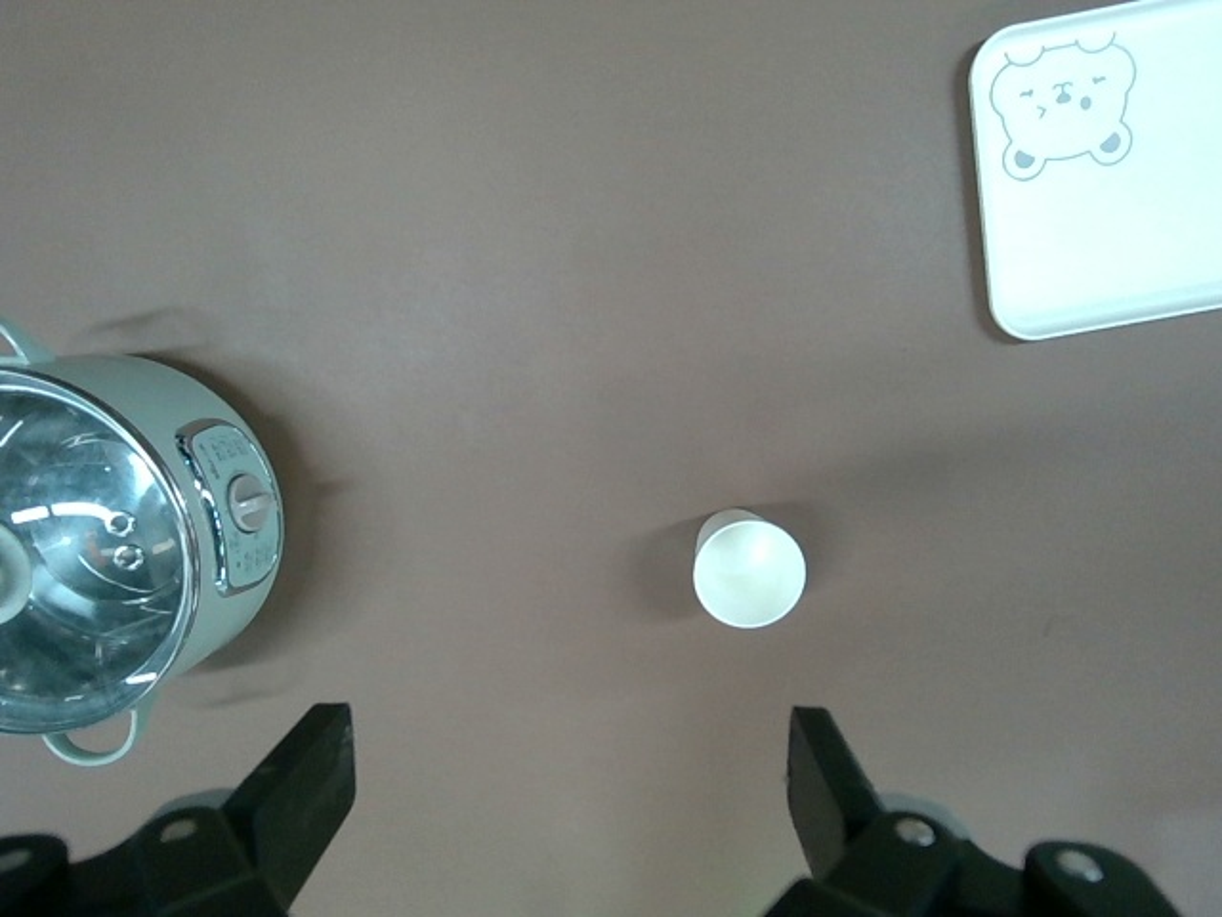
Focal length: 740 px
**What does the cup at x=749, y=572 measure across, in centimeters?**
About 7.7 cm.

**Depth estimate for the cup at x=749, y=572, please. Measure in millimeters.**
It's roughly 497 mm from the lens.

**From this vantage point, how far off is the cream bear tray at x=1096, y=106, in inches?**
The depth is 20.9 in.

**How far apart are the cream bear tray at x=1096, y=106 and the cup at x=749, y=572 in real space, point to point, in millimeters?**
Roughly 421 mm in a straight line.

